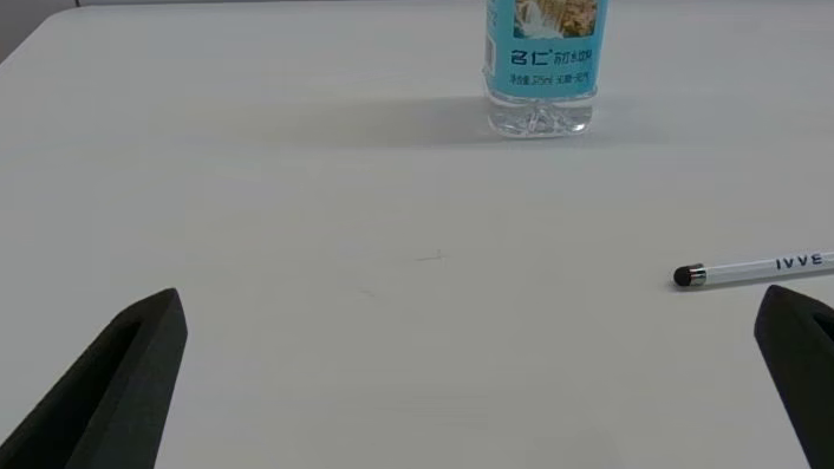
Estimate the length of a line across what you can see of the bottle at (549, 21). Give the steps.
True span ≈ 5.6 cm
Opposite edges: (487, 19), (604, 24)
Span in the image = √((604 - 487)² + (24 - 19)²) = 117 px
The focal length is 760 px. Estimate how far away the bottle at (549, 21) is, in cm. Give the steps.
Depth = focal length × true span / span in the image = 760 × 5.6 / 117 = 36.4 cm
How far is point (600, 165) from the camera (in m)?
0.381
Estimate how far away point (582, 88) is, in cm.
38.6
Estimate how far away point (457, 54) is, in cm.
49.3
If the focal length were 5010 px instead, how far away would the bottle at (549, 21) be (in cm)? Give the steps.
Depth = focal length × true span / span in the image = 5010 × 5.6 / 117 = 239.8 cm
